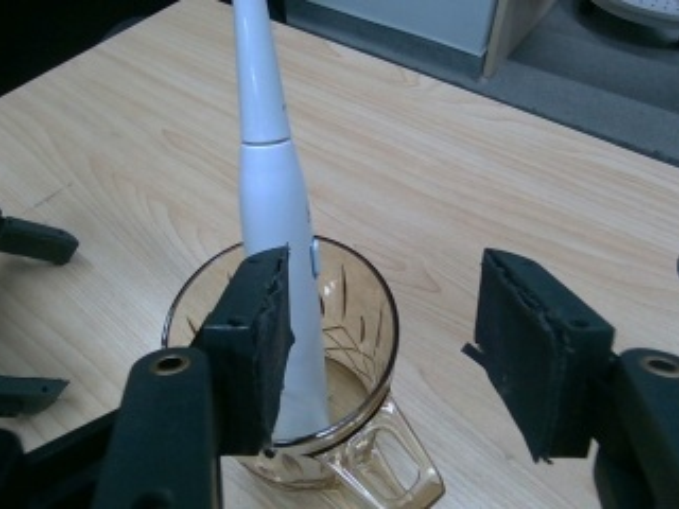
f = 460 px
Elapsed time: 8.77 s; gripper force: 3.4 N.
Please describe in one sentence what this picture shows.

A white electric toothbrush stands in an amber glass mug on a light wood-grain table, with black gripper fingers in the foreground.

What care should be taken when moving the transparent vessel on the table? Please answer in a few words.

Grip it gently; avoid dropping it.

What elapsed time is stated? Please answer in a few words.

8.77 s

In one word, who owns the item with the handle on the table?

Unknown

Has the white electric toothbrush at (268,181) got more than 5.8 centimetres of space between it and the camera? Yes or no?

yes

